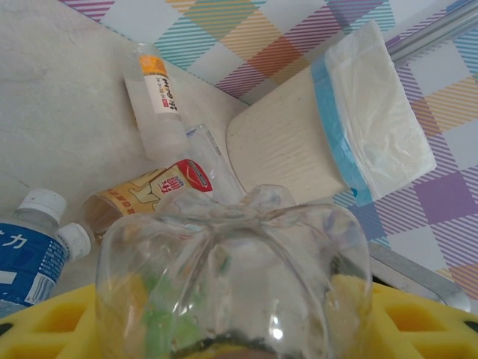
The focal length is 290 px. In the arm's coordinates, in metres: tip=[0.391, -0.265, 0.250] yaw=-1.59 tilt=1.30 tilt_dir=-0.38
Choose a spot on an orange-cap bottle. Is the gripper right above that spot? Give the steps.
Orange-cap bottle: pixel (157, 98)
Going straight down, the gripper lands: left of the picture
Gap right in the picture ≈ 0.043 m
Gap up in the picture ≈ 0.283 m
Picture right, in the arm's axes = (cos(yaw), sin(yaw)) = (cos(-1.59), sin(-1.59)) = (-0.019, -1.000)
Picture up, in the arm's axes = (-sin(yaw), cos(yaw)) = (1.000, -0.019)
Move = gap right × picture right + gap up × picture up = 0.043 × (-0.019, -1.000) + 0.283 × (1.000, -0.019) = (0.282, -0.048) m
Target = tip + move = (0.391, -0.265) + (0.282, -0.048) = (0.673, -0.313) m
Length of the move = √(0.282² + (-0.048)²) = 0.286 m
Lined up (within 0.02 m)? 0.286 ≥ 0.02, so no
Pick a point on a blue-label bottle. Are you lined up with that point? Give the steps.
Blue-label bottle: pixel (26, 258)
Going straight down, the gripper lands: left of the picture
Gap right in the picture ≈ -0.018 m, ignoring height (the point only appears right of the landing spot because of the viewpoint)
Gap up in the picture ≈ 0.049 m
Picture right, in the arm's axes = (cos(yaw), sin(yaw)) = (cos(-1.59), sin(-1.59)) = (-0.019, -1.000)
Picture up, in the arm's axes = (-sin(yaw), cos(yaw)) = (1.000, -0.019)
Move = gap right × picture right + gap up × picture up = -0.018 × (-0.019, -1.000) + 0.049 × (1.000, -0.019) = (0.049, 0.017) m
Target = tip + move = (0.391, -0.265) + (0.049, 0.017) = (0.440, -0.248) m
Length of the move = √(0.049² + 0.017²) = 0.052 m
Lined up (within 0.02 m)? 0.052 ≥ 0.02, so no
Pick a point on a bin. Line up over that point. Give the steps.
Bin: pixel (284, 143)
Going straight down, the gripper lands: left of the picture
Gap right in the picture ≈ 0.242 m
Gap up in the picture ≈ 0.316 m
Picture right, in the arm's axes = (cos(yaw), sin(yaw)) = (cos(-1.59), sin(-1.59)) = (-0.019, -1.000)
Picture up, in the arm's axes = (-sin(yaw), cos(yaw)) = (1.000, -0.019)
Move = gap right × picture right + gap up × picture up = 0.242 × (-0.019, -1.000) + 0.316 × (1.000, -0.019) = (0.311, -0.248) m
Target = tip + move = (0.391, -0.265) + (0.311, -0.248) = (0.702, -0.513) m
Length of the move = √(0.311² + (-0.248)²) = 0.398 m
Lined up already (within 0.02 m)? 0.398 ≥ 0.02, so no
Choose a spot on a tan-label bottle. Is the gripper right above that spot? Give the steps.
Tan-label bottle: pixel (150, 196)
Going straight down, the gripper lands: left of the picture
Gap right in the picture ≈ 0.060 m
Gap up in the picture ≈ 0.139 m
Picture right, in the arm's axes = (cos(yaw), sin(yaw)) = (cos(-1.59), sin(-1.59)) = (-0.019, -1.000)
Picture up, in the arm's axes = (-sin(yaw), cos(yaw)) = (1.000, -0.019)
Move = gap right × picture right + gap up × picture up = 0.060 × (-0.019, -1.000) + 0.139 × (1.000, -0.019) = (0.138, -0.063) m
Target = tip + move = (0.391, -0.265) + (0.138, -0.063) = (0.529, -0.328) m
Length of the move = √(0.138² + (-0.063)²) = 0.152 m
Lined up (within 0.02 m)? 0.152 ≥ 0.02, so no
